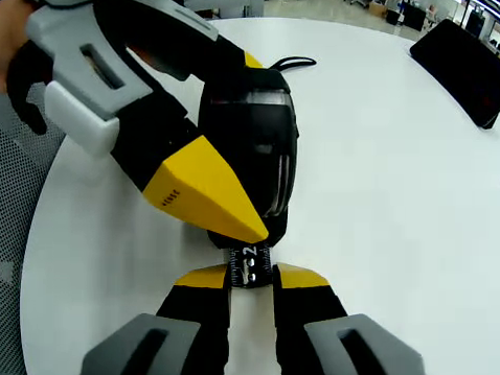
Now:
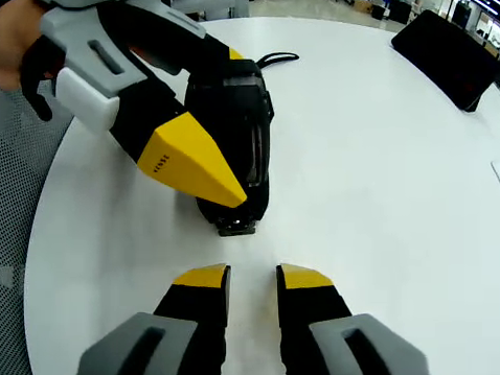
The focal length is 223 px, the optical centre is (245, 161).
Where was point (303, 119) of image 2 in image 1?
[320, 129]
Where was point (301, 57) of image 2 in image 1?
[319, 63]
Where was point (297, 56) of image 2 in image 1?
[314, 62]
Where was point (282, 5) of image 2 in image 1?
[297, 6]
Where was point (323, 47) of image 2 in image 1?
[341, 52]
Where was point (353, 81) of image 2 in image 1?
[370, 91]
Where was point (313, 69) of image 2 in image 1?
[330, 74]
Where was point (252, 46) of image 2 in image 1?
[267, 48]
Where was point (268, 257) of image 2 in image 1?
hidden
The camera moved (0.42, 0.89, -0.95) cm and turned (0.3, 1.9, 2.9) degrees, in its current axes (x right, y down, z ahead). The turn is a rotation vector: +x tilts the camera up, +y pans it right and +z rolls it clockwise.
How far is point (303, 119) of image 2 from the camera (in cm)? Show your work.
In image 1: (320, 129)
Lens distortion: small
With the camera's turn undone = (320, 129) rotated by (-0.3, -1.9, -2.9) degrees = (310, 127)
Disparity in y = 127 - 119 = 8 px, too small to triangulate
Depth: about 20.7 cm
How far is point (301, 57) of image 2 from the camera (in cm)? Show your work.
In image 1: (319, 63)
Lens distortion: too large to triangulate
Depth: about 28.6 cm
